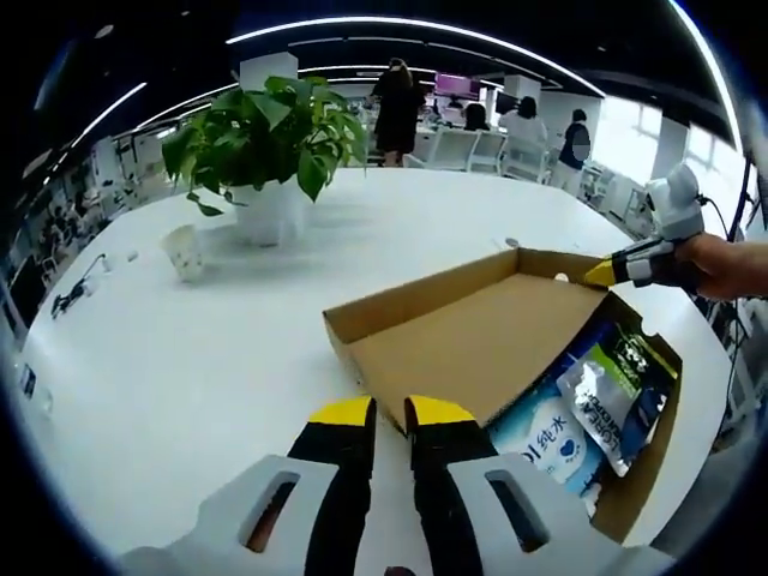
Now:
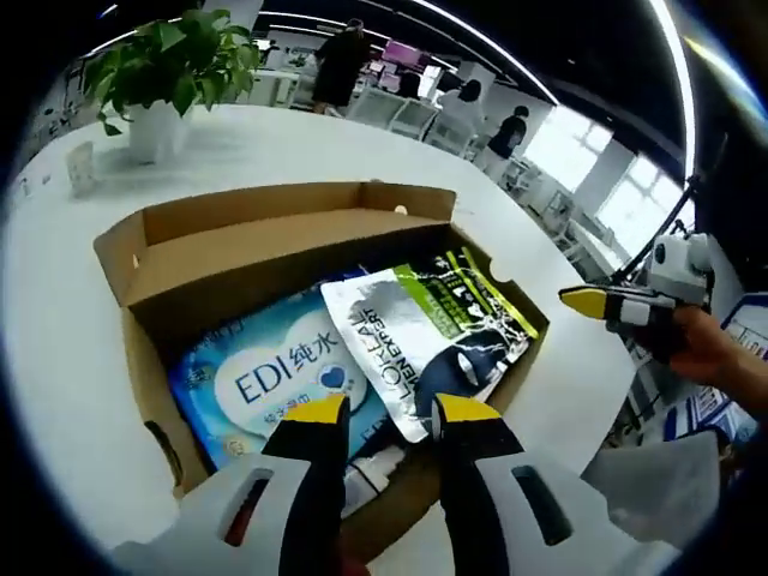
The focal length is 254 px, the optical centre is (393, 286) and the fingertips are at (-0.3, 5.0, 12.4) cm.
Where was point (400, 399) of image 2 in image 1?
[612, 450]
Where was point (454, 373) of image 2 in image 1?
[637, 422]
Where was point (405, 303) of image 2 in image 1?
[604, 378]
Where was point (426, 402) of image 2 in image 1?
[626, 447]
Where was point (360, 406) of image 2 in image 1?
[583, 461]
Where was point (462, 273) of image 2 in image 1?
[627, 338]
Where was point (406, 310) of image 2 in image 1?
[606, 383]
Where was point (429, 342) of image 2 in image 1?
[623, 404]
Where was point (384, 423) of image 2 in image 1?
[597, 469]
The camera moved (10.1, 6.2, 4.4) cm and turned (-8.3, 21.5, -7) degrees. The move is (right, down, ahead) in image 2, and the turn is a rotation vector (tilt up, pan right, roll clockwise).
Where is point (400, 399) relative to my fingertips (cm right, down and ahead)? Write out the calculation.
Same point in image 1: (612, 450)
Lens distortion: too large to triangulate
Depth ≈ 14.0 cm
Right of the camera ≈ 0.4 cm
Down from the camera ≈ 6.7 cm
Offset = (right, down, depth) - fingertips = (0.4, 6.7, 14.0) - (-0.3, 5.0, 12.4) = (0.7, 1.7, 1.6) cm
Is that point where the fingertips would close? no
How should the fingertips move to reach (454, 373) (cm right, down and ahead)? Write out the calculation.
Same point in image 1: (637, 422)
Lens distortion: too large to triangulate
Depth ≈ 16.0 cm
Right of the camera ≈ 4.1 cm
Down from the camera ≈ 5.9 cm
Offset = (right, down, depth) - fingertips = (4.1, 5.9, 16.0) - (-0.3, 5.0, 12.4) = (4.4, 0.9, 3.6) cm
Is that point where the fingertips would close? no
